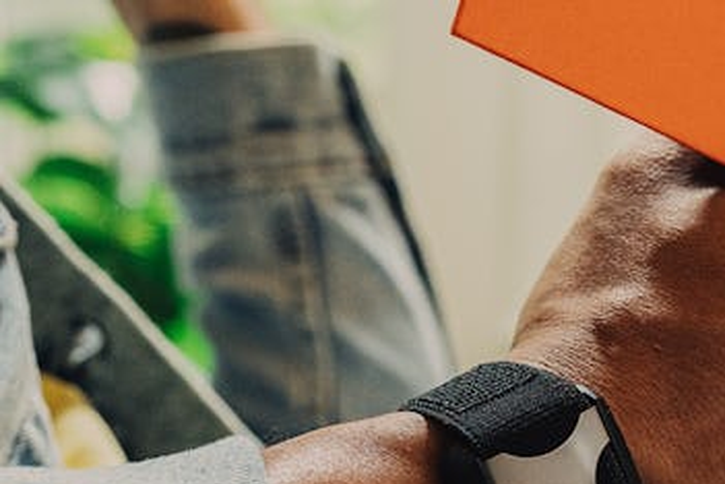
I'd like to know the distance between the black velcro strap near [505, 408] and the denim cuff near [253, 112]. Tell me briefly.

Estimated: 36.3 centimeters.

Tell me the distance from the camera to the denim cuff near [253, 112]. Tell me briefly.

96.7 centimeters or so.

Give me the depth of the black velcro strap near [505, 408]. Tell me briefly.

64.0 centimeters or so.

